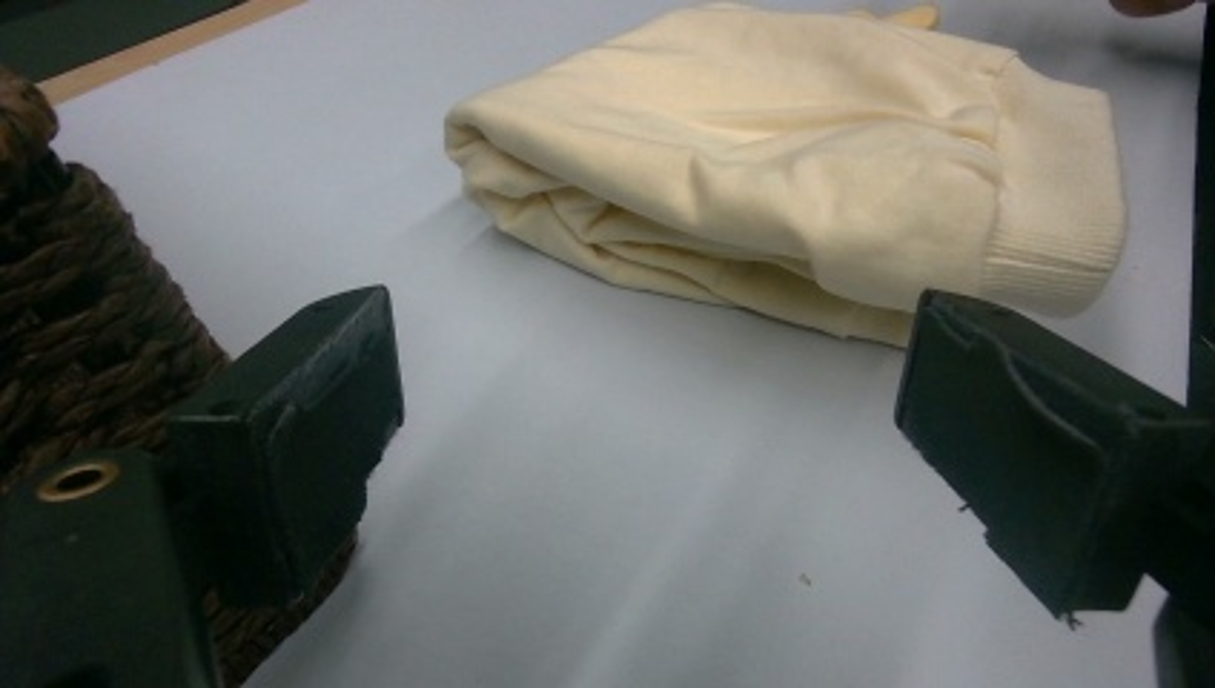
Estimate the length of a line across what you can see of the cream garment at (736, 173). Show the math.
Actual span ≈ 19.2 cm
Opposite edges: (461, 169), (1118, 179)
Span in the image = sqrt((1118 - 461)^2 + (179 - 169)^2) = 657 px
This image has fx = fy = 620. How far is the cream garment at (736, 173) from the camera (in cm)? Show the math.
Distance = focal length * actual span / span in the image = 620 * 19.2 / 657 = 18.1 cm
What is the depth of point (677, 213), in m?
0.175
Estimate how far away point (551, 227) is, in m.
0.219
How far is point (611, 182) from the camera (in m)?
0.185
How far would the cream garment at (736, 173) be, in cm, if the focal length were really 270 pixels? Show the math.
Distance = focal length * actual span / span in the image = 270 * 19.2 / 657 = 7.9 cm
